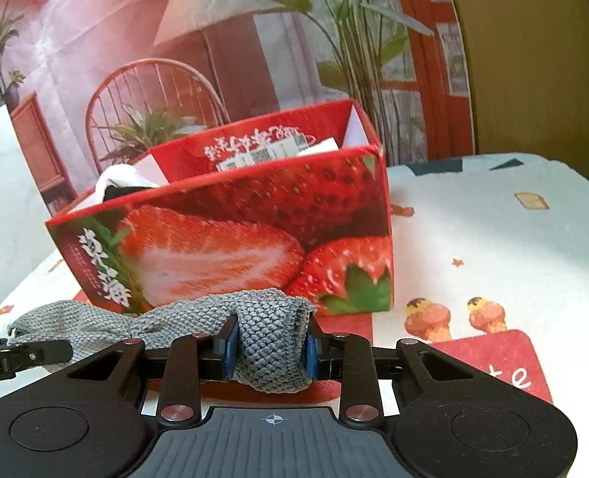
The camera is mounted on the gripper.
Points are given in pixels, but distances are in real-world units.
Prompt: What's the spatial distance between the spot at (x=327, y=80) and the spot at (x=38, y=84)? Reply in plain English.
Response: Roughly 79.9 centimetres in a straight line.

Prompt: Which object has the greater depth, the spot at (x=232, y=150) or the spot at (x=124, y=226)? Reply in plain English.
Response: I'd go with the spot at (x=232, y=150).

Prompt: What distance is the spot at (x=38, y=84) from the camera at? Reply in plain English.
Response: Depth: 58.6 centimetres.

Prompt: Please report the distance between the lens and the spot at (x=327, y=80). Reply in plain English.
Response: The spot at (x=327, y=80) sits about 55.4 centimetres away.

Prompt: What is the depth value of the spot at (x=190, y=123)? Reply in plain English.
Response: Its depth is about 63.5 centimetres.

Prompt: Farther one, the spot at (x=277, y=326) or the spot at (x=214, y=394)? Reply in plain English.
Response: The spot at (x=214, y=394) is more distant.

